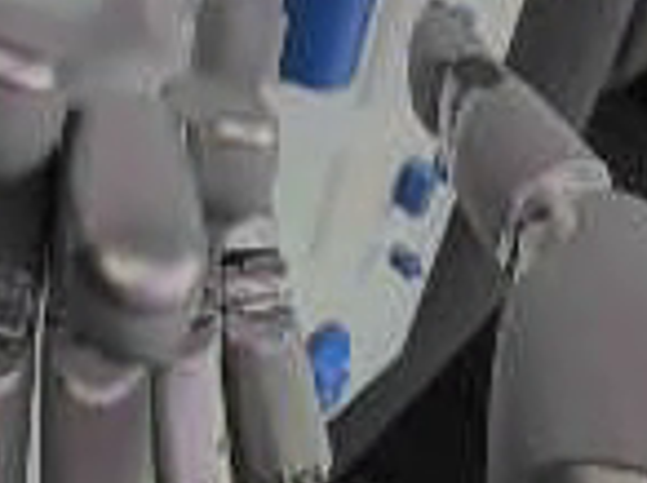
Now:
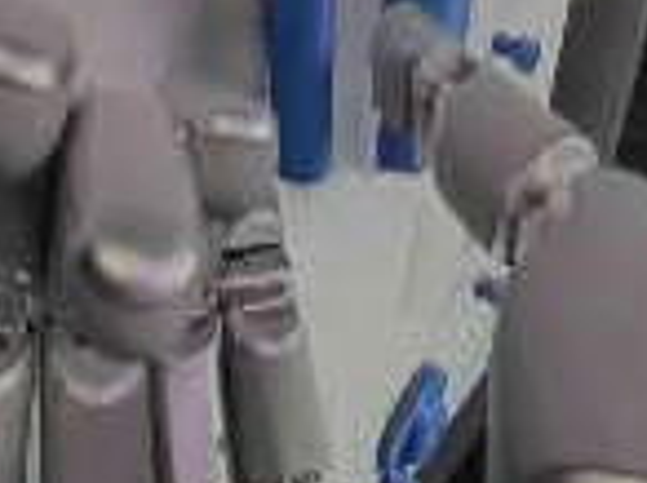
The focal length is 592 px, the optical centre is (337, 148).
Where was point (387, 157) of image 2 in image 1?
[303, 57]
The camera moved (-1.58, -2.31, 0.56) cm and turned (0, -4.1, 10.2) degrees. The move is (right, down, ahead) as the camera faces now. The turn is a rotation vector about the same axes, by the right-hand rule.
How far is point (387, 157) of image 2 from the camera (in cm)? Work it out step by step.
Match in image 1: (303, 57)
Lens distortion: too large to triangulate
Depth ~ 17.2 cm
